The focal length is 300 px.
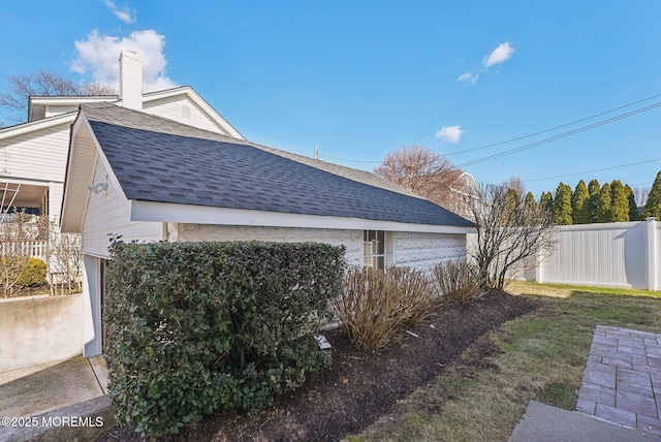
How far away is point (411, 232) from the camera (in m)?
7.71

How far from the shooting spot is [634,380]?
13.3 feet

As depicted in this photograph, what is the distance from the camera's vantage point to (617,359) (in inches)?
184

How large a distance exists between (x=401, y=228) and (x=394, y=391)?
3.79 m

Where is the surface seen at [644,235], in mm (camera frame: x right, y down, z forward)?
(10245, 488, 9789)

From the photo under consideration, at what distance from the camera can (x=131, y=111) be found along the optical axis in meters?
7.07

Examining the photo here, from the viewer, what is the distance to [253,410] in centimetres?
292

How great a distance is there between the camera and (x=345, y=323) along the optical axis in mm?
4598

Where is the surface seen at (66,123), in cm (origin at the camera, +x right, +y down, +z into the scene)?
(-1038, -384, 1182)

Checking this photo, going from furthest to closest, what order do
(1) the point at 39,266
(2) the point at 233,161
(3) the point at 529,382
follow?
1. (1) the point at 39,266
2. (2) the point at 233,161
3. (3) the point at 529,382

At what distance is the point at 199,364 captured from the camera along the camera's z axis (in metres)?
2.64

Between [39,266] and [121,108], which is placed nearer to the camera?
[121,108]

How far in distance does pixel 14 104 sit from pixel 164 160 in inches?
947

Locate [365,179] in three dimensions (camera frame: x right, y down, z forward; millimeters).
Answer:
(1310, -1583, 11375)

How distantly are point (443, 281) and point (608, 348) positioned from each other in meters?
3.13

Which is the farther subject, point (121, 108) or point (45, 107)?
point (45, 107)

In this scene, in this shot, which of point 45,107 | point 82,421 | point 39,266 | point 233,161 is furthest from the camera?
point 45,107

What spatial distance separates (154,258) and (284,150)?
807 cm

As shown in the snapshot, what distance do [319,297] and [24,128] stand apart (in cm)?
1397

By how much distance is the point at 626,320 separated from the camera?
22.2 feet

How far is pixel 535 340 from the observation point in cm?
560

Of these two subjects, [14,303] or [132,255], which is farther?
[14,303]

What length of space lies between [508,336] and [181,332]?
19.4ft
